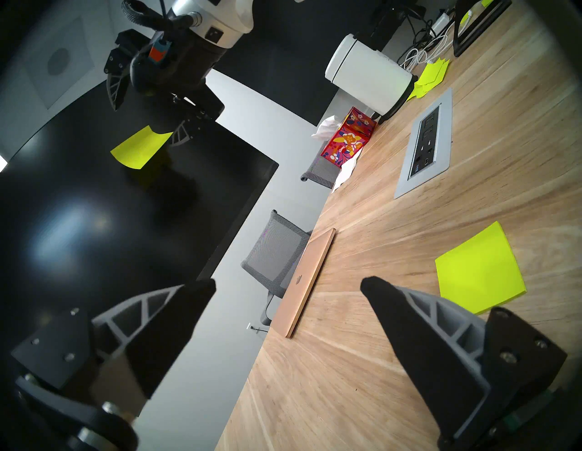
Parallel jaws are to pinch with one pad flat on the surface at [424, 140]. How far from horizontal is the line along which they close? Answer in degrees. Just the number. 89
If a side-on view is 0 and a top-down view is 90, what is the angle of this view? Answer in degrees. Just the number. 7
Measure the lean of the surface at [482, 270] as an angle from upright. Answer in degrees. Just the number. 89
